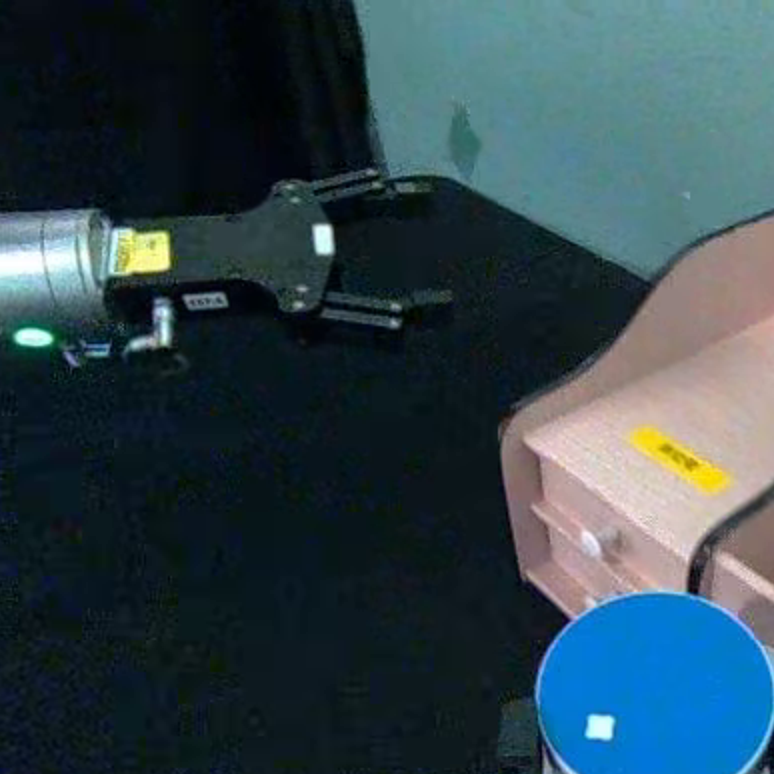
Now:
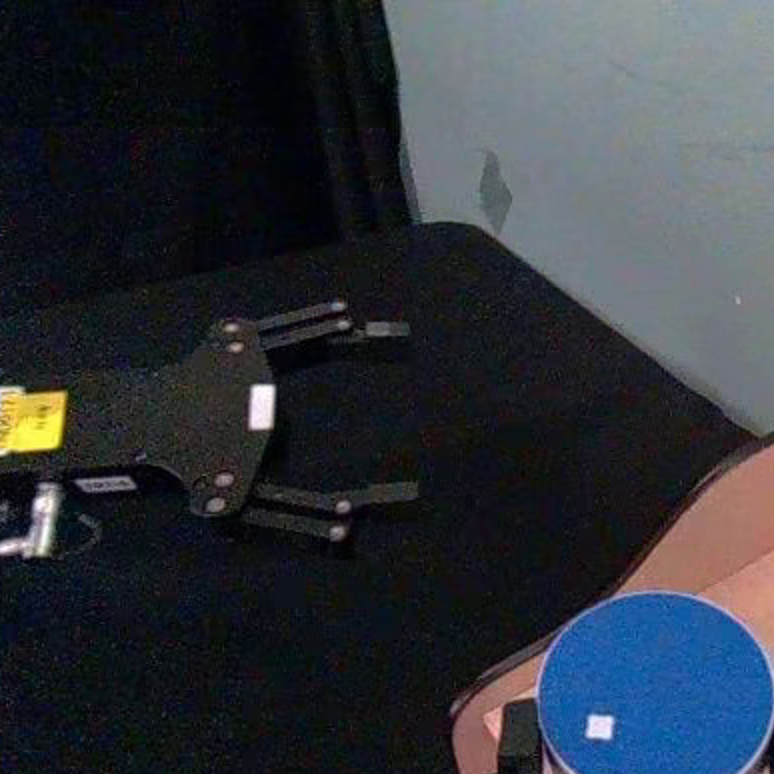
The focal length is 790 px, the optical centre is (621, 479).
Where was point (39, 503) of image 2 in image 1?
[157, 312]
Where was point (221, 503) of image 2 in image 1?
[301, 304]
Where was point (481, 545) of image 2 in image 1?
[488, 397]
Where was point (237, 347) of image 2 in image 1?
[296, 199]
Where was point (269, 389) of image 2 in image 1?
[327, 227]
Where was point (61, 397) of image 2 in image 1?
[163, 234]
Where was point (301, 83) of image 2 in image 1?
[273, 55]
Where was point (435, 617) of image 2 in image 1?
[457, 446]
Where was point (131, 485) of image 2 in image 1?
[224, 302]
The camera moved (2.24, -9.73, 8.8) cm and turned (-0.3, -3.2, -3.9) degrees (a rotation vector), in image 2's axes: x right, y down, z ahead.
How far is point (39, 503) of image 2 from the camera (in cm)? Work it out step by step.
Same point in image 1: (157, 312)
Lens distortion: too large to triangulate
Depth by eye: about 27.2 cm
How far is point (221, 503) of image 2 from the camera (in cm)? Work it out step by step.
Same point in image 1: (301, 304)
Lens distortion: small
With the camera's turn undone = (301, 304) rotated by (0.3, 3.2, 3.9) degrees = (363, 284)
Parallax in y = 284 - 503 = -219 px
Pixels from centre = 284 - 479 = -195 px
Depth = (focal length * move down - pixels from centre * move ahead) / parallax = (790 * (-9.73) - (-195) * 8.8) / (-219) = (-7686.7 - (-1716)) / (-219) = -5970.7 / (-219) = 27.3 cm
